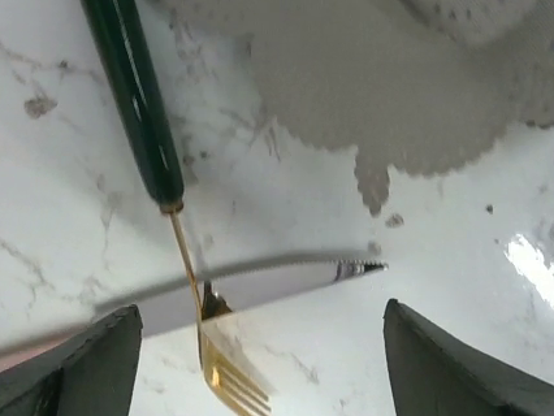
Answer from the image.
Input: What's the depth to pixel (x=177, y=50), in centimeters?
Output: 13.5 centimeters.
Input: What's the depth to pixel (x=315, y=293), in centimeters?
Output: 17.8 centimeters.
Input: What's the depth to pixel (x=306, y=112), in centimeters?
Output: 12.2 centimeters.
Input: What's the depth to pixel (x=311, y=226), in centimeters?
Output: 16.2 centimeters.
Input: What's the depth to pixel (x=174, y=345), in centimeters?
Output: 20.2 centimeters.
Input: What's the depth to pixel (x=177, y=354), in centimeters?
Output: 20.5 centimeters.
